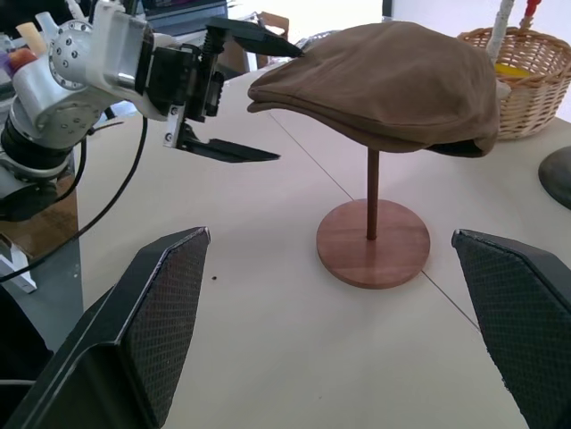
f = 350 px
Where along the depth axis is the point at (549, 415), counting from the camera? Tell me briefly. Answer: Close to 0.07 metres.
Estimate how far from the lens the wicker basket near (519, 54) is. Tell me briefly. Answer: Estimated at 0.61 metres.
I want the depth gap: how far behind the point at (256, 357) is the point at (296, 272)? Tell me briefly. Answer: Roughly 0.07 metres farther from the camera.
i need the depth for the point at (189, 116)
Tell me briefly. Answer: 0.29 metres, roughly.
